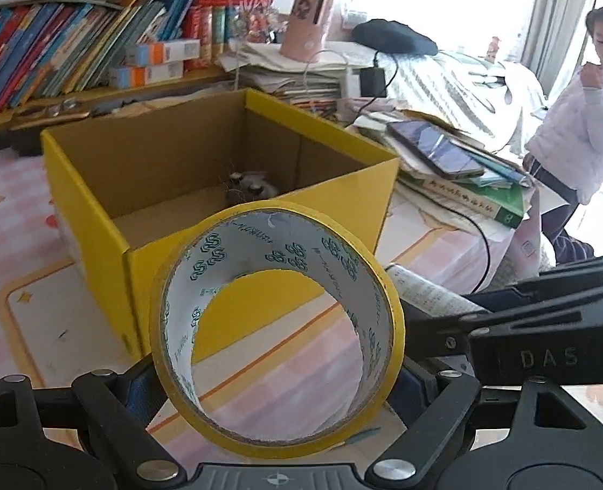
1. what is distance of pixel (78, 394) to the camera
0.080 m
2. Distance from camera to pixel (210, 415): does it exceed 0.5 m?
No
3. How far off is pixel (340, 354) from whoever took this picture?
0.307 m
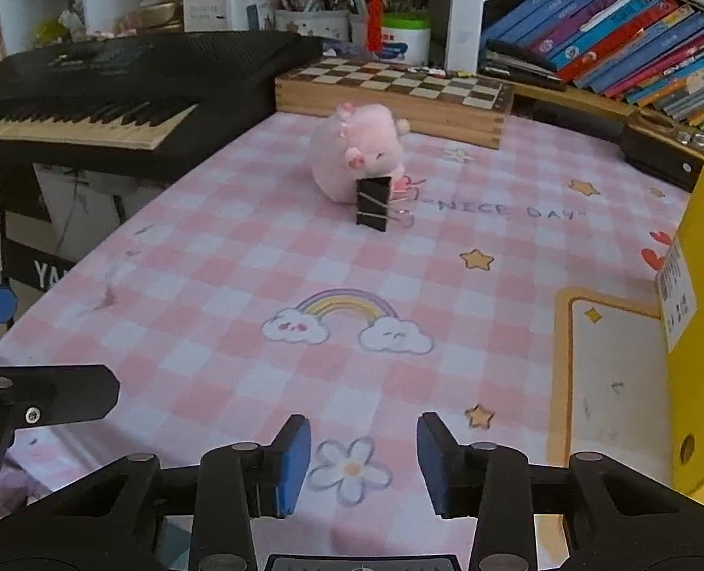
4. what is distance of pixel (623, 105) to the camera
0.602 m
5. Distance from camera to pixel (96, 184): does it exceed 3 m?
No
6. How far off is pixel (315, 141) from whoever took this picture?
0.382 m
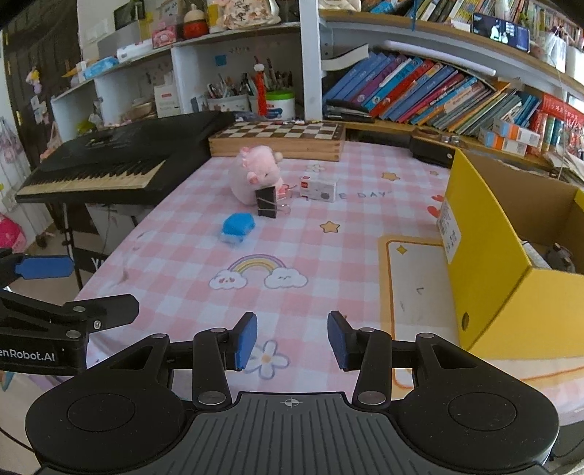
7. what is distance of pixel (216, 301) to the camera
0.271 m
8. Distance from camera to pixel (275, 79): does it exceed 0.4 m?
Yes
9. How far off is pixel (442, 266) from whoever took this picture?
0.292 m
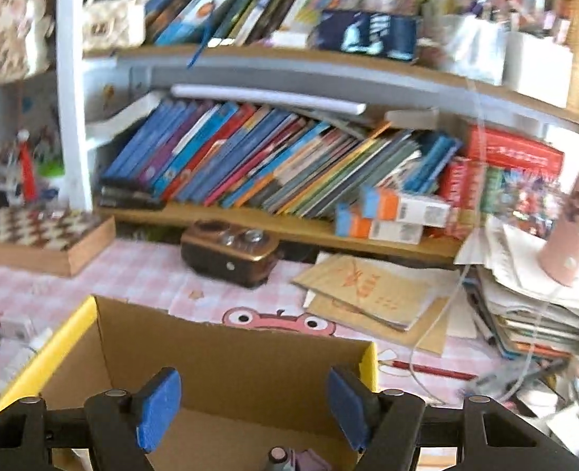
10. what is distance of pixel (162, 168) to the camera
0.695 m
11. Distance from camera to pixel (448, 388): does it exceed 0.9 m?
No
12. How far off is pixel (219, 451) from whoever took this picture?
0.305 m
